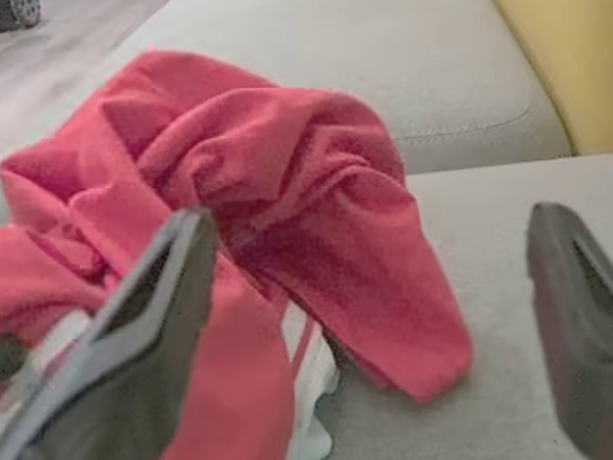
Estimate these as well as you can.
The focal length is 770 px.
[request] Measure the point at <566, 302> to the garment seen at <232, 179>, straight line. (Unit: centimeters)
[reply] About 19.8 cm, straight-line.
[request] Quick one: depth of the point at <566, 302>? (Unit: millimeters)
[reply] It's 84 mm away.
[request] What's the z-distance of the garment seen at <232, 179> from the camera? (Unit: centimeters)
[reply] Approximately 27.3 cm.
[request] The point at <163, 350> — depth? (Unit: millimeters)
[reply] About 85 mm.
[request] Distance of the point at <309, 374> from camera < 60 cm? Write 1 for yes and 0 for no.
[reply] 1
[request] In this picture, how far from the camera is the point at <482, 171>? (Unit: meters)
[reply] I'd say 0.494 m.
